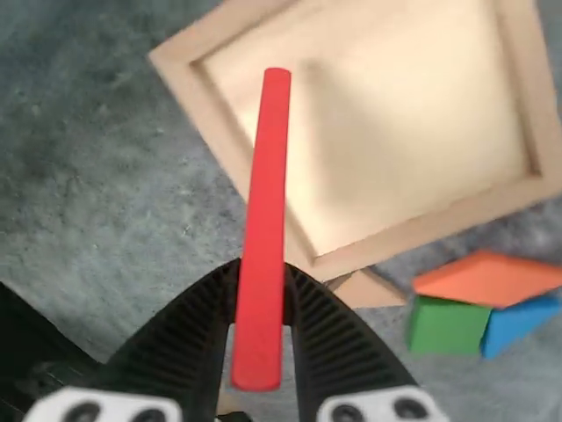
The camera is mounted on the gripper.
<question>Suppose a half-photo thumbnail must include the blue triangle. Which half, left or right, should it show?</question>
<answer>right</answer>
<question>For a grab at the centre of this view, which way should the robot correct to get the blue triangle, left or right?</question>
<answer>right</answer>
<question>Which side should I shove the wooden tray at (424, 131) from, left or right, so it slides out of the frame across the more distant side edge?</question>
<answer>right</answer>
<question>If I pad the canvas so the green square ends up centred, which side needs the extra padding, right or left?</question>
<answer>right</answer>
